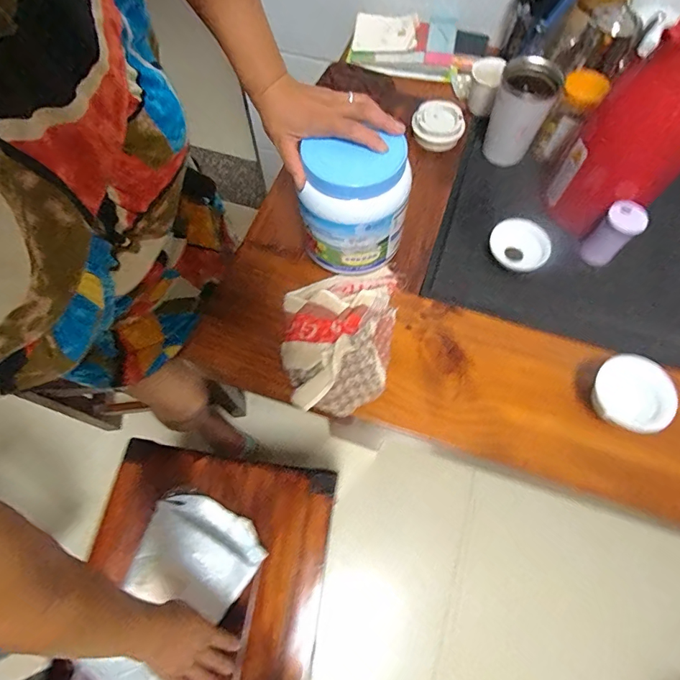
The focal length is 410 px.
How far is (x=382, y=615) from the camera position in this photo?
120.6cm

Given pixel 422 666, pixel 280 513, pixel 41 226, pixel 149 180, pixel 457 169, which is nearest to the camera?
pixel 41 226

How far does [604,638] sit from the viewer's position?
1184mm

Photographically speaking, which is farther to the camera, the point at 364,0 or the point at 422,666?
the point at 422,666

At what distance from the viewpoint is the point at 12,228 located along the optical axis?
23.3cm

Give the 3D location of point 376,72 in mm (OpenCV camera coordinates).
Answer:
(67, -495, 767)

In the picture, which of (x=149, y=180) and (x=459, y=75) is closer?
(x=149, y=180)

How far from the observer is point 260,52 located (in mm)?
447

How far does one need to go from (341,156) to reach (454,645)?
51.12 inches

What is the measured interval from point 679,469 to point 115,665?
2.676 ft

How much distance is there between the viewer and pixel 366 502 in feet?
4.786

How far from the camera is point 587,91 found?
627mm

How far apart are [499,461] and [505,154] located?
50.5 centimetres

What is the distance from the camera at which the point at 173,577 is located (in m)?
0.671

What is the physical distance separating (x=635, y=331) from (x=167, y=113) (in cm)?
64.3

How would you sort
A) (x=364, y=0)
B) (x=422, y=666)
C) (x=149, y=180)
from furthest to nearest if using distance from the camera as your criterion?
1. (x=422, y=666)
2. (x=364, y=0)
3. (x=149, y=180)

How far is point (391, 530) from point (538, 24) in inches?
54.47

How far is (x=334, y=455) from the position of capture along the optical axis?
126.7 cm

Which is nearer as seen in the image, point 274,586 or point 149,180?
point 149,180

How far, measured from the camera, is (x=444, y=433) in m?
0.503

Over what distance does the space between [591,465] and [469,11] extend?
83.3cm

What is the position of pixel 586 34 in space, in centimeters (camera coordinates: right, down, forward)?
(38.4, -47.6, 64.6)

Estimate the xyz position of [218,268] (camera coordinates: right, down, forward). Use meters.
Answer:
(-0.206, -0.122, 0.704)
